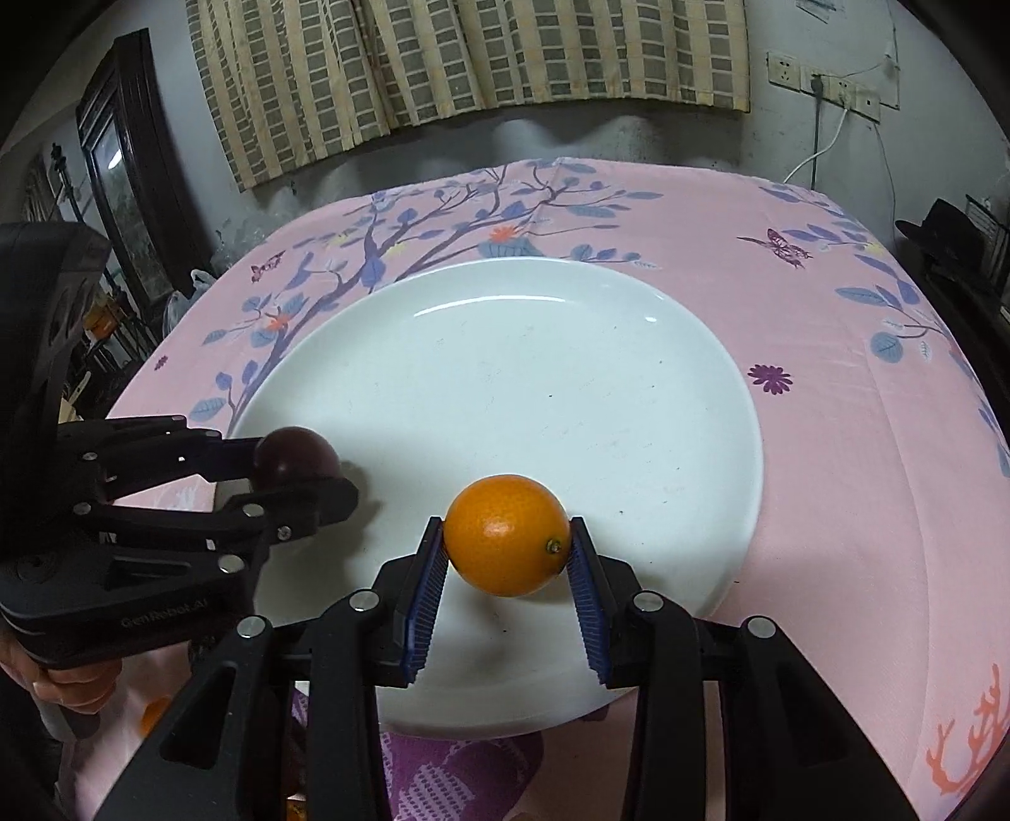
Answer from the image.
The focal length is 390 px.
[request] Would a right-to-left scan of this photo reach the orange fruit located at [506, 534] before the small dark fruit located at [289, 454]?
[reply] yes
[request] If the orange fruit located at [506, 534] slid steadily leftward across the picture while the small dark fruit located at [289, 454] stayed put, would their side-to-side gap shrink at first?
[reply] yes
